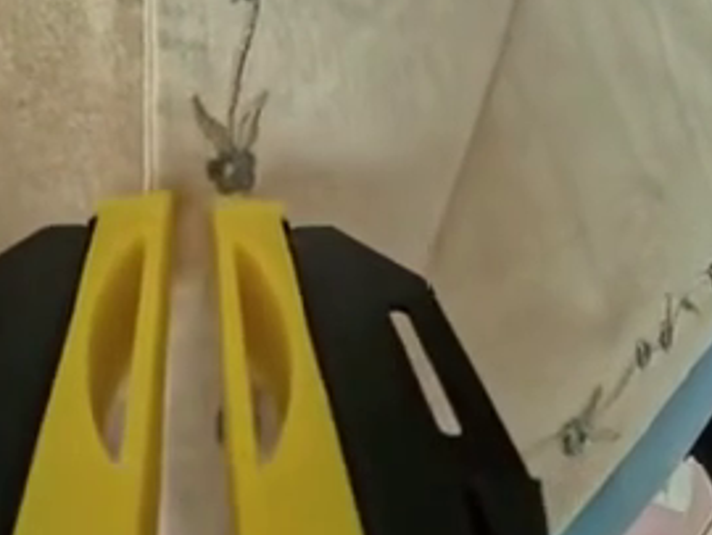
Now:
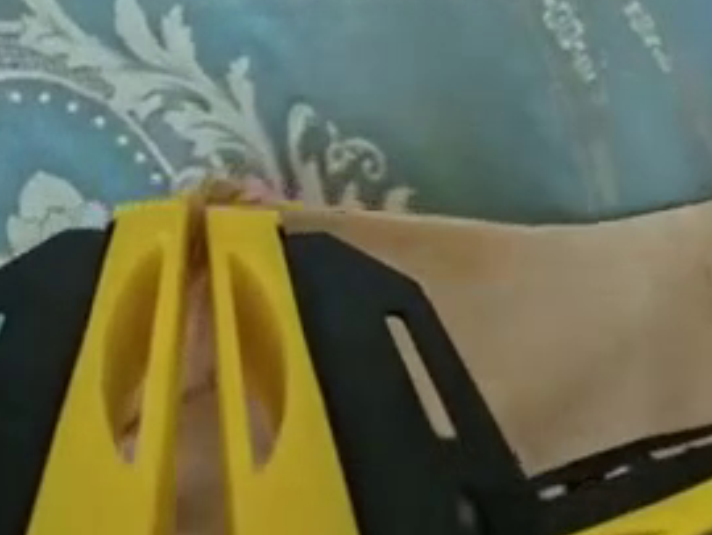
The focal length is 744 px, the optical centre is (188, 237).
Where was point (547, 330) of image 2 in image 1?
out of view
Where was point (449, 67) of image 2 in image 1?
out of view
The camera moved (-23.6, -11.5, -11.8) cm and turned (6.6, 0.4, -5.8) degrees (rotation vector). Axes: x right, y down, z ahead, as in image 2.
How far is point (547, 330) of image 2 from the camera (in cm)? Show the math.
Match in image 1: out of view, so can't triangulate
Estimated depth: about 37.6 cm
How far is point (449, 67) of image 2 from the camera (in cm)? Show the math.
Match in image 1: out of view, so can't triangulate
Estimated depth: about 42.8 cm
